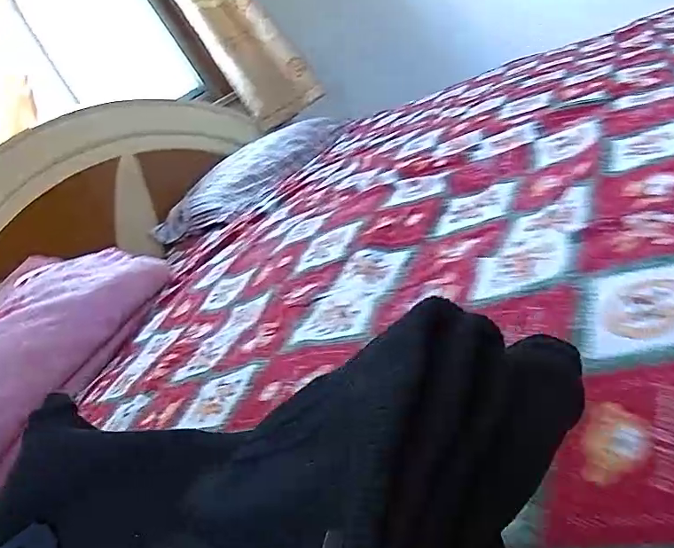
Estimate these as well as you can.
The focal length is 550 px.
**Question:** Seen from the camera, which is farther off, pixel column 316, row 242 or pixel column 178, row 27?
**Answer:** pixel column 178, row 27

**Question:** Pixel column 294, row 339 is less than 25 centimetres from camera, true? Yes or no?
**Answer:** no

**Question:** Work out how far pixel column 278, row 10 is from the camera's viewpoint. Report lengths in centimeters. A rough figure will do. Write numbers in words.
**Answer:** two hundred forty-four centimetres

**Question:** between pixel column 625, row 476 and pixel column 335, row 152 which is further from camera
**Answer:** pixel column 335, row 152

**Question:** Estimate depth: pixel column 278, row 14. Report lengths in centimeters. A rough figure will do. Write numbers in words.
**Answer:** two hundred forty-five centimetres

